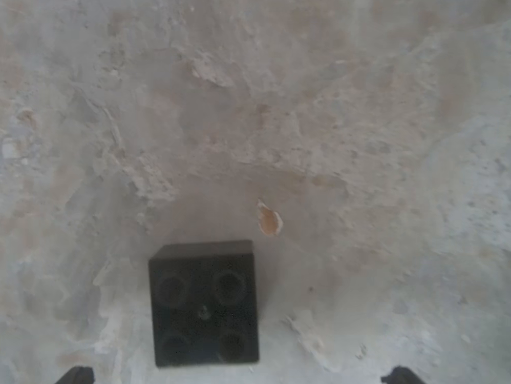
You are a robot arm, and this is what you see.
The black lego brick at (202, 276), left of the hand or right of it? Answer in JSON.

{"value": "left"}

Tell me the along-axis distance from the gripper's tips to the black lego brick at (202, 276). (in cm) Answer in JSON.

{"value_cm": 1.9}

